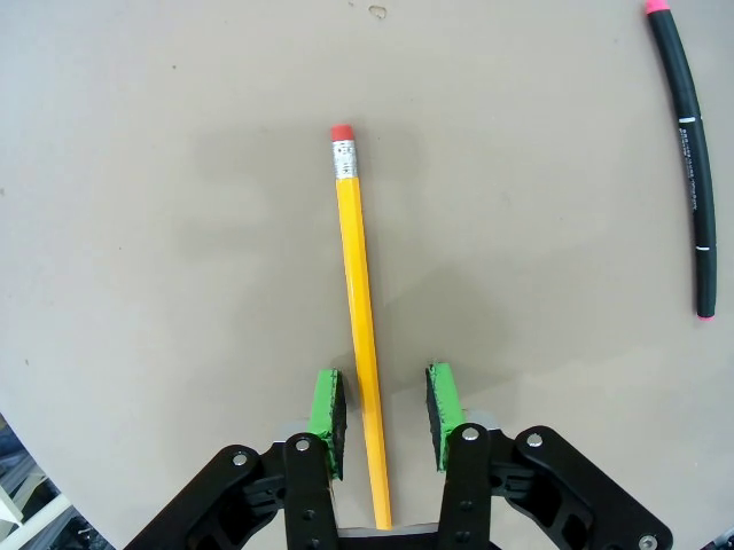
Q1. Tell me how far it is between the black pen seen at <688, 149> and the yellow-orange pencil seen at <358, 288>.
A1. The Euclidean distance from the black pen seen at <688, 149> to the yellow-orange pencil seen at <358, 288> measures 139 millimetres.

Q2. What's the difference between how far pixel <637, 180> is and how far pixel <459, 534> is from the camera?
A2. From the viewpoint, pixel <637, 180> is farther than pixel <459, 534> by approximately 58 millimetres.

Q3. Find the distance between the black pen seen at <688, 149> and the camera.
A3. The black pen seen at <688, 149> appears at a camera distance of 119 millimetres.

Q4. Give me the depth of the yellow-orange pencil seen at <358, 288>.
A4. The yellow-orange pencil seen at <358, 288> sits 144 millimetres from the camera.

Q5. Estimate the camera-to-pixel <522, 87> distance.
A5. The camera sees pixel <522, 87> at a depth of 124 millimetres.

